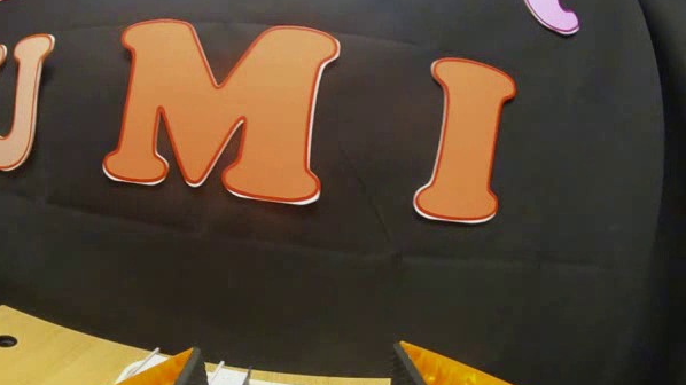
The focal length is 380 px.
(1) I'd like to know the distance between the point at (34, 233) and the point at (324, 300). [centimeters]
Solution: Roughly 59.6 cm in a straight line.
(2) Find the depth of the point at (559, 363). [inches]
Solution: It's 27.6 in away.
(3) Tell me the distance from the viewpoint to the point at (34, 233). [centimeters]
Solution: 54.3 cm.
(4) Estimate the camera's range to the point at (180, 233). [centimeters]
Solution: The point at (180, 233) sits about 57.7 cm away.
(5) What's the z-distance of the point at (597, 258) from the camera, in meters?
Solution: Roughly 0.664 m from the viewpoint.
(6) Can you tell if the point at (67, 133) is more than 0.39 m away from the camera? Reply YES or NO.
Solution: YES.
